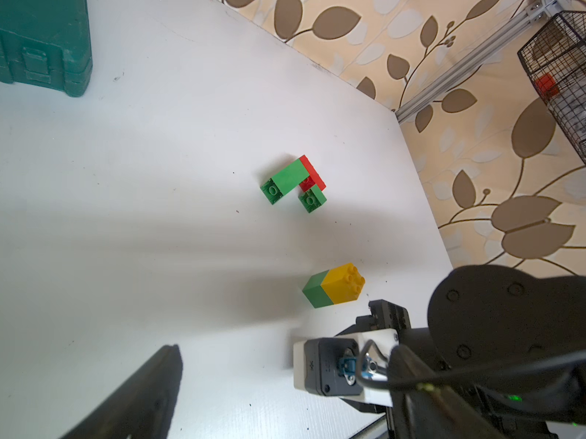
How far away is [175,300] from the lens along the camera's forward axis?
0.24 metres

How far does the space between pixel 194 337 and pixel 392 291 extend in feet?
1.20

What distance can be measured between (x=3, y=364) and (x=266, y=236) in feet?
0.82

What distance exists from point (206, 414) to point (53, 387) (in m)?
0.12

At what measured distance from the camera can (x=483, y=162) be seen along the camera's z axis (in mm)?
714

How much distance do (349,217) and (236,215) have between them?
0.775 ft

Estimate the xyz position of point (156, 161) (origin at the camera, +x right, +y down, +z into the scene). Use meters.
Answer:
(-0.160, -0.064, 0.282)

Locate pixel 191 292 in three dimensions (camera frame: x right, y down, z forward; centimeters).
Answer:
(-10.6, 7.1, 25.3)

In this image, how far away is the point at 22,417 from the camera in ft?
0.52

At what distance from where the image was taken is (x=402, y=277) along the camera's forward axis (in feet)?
1.67

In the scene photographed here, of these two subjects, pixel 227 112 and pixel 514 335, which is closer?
pixel 514 335

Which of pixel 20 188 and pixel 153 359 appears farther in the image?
pixel 20 188

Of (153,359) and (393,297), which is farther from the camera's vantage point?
(393,297)

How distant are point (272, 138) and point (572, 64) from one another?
0.66 m

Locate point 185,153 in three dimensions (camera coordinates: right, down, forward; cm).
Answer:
(-13.7, -7.9, 30.9)

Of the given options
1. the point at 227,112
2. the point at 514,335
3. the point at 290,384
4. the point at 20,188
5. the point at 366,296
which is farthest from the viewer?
the point at 366,296

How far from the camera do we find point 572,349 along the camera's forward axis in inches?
4.74

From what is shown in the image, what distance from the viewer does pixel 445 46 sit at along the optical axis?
70.0 cm

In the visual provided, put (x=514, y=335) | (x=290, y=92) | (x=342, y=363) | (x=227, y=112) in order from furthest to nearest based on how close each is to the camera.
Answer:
(x=290, y=92) > (x=227, y=112) > (x=342, y=363) > (x=514, y=335)

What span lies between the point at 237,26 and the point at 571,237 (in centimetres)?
84.2

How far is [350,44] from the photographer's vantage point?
0.64m

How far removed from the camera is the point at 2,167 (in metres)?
0.20

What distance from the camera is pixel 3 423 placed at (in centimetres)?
15.4
